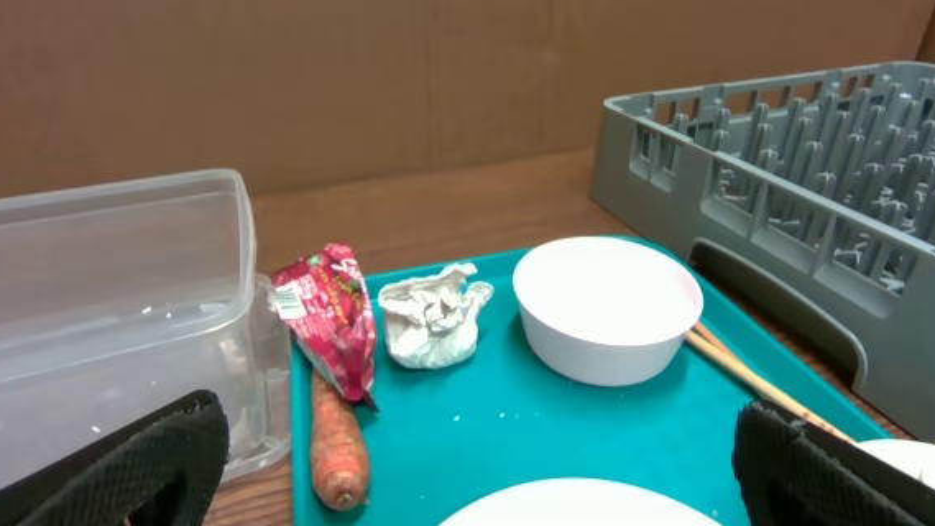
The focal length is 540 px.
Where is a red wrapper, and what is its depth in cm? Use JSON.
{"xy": [322, 295], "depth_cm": 36.5}
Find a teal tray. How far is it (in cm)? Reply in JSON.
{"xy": [487, 426], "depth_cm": 30.4}
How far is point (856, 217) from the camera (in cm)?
31.8
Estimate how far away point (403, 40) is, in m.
0.570
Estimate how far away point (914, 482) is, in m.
0.064
